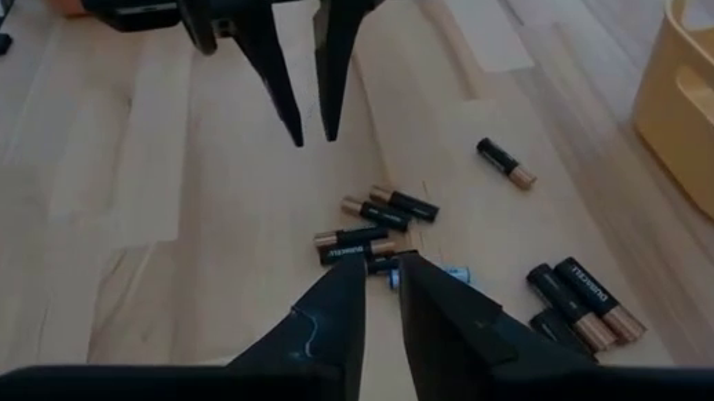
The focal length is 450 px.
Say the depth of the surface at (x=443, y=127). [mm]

320 millimetres.

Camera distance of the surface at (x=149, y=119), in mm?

338 millimetres.

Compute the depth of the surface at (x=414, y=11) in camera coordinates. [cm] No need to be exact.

40 centimetres.

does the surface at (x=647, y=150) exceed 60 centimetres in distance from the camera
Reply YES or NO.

NO.

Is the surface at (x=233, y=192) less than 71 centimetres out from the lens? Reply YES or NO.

YES.

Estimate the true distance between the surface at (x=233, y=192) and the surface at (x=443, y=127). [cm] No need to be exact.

15 centimetres.

